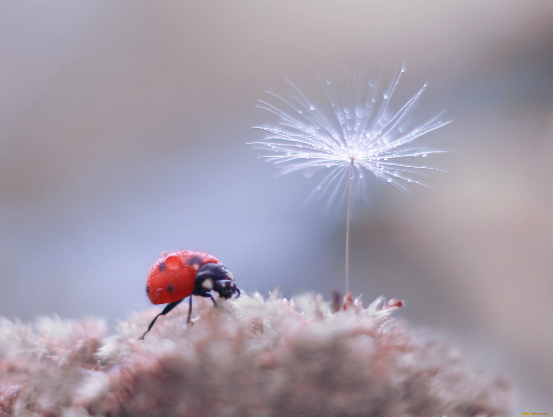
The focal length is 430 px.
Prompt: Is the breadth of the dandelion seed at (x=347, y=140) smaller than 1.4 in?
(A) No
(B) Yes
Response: (B)

